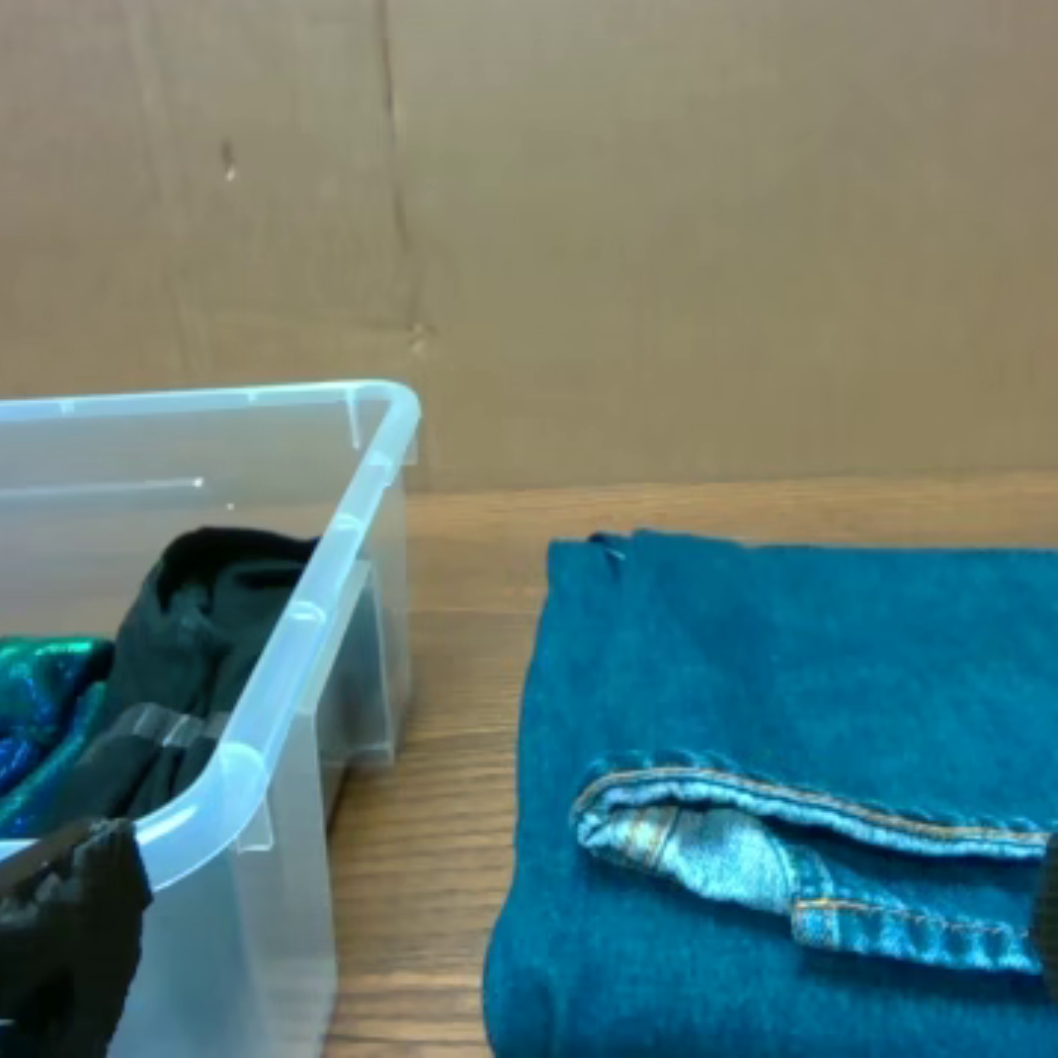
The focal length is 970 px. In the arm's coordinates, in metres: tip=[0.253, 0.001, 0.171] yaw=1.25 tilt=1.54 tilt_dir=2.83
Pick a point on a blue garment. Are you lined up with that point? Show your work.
Blue garment: at (828, 721)
Going straight down, the gripper lands: below the image
Gap right in the image ≈ 0.075 m
Gap up in the image ≈ 0.198 m
Image right, in the arm's axes = (cos(yaw), sin(yaw)) = (cos(1.25), sin(1.25)) = (0.315, 0.949)
Image up, in the arm's axes = (-sin(yaw), cos(yaw)) = (-0.949, 0.315)
Move = gap right × image right + gap up × image up = 0.075 × (0.315, 0.949) + 0.198 × (-0.949, 0.315) = (-0.164, 0.134) m
Target = tip + move = (0.253, 0.001) + (-0.164, 0.134) = (0.089, 0.135) m
Length of the move = √((-0.164)² + 0.134²) = 0.212 m
Lined up (within 0.02 m)? 0.212 ≥ 0.02, so no
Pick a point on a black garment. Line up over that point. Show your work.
Black garment: at (191, 641)
Going straight down, the gripper lands: below the image
Gap right in the image ≈ -0.131 m
Gap up in the image ≈ 0.182 m
Image right, in the arm's axes = (cos(yaw), sin(yaw)) = (cos(1.25), sin(1.25)) = (0.315, 0.949)
Image up, in the arm's axes = (-sin(yaw), cos(yaw)) = (-0.949, 0.315)
Move = gap right × image right + gap up × image up = -0.131 × (0.315, 0.949) + 0.182 × (-0.949, 0.315) = (-0.214, -0.067) m
Target = tip + move = (0.253, 0.001) + (-0.214, -0.067) = (0.039, -0.066) m
Length of the move = √((-0.214)² + (-0.067)²) = 0.224 m
Already lined up (within 0.02 m)? 0.224 ≥ 0.02, so no
